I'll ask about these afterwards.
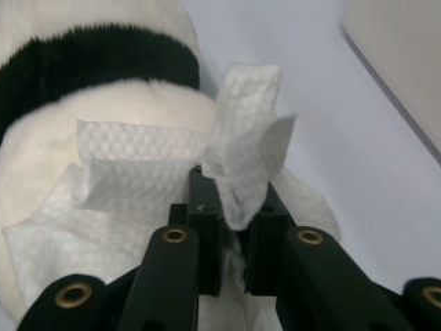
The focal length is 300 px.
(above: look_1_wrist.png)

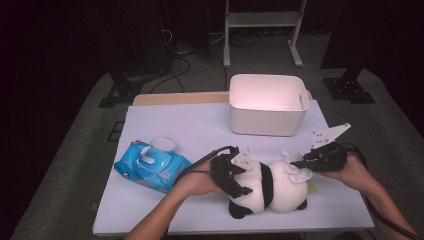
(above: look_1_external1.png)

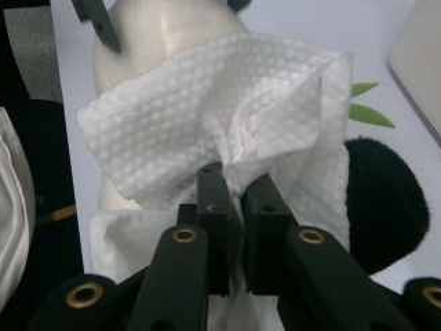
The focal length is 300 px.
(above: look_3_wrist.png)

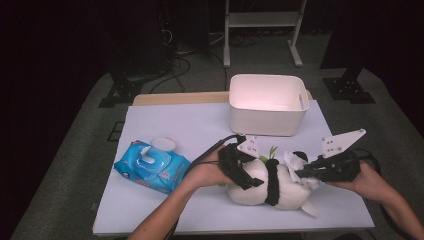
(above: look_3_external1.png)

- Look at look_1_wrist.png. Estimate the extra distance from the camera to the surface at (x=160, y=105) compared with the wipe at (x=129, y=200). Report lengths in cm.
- approximately 3.2 centimeters
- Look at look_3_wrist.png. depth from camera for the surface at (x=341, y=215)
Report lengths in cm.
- approximately 10.0 centimeters
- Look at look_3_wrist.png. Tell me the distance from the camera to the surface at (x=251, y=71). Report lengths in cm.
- approximately 10.8 centimeters
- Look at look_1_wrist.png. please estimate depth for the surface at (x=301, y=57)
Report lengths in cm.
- approximately 28.0 centimeters
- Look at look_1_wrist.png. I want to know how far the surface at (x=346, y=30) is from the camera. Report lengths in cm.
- approximately 28.5 centimeters
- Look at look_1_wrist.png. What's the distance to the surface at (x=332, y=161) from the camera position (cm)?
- approximately 22.9 centimeters
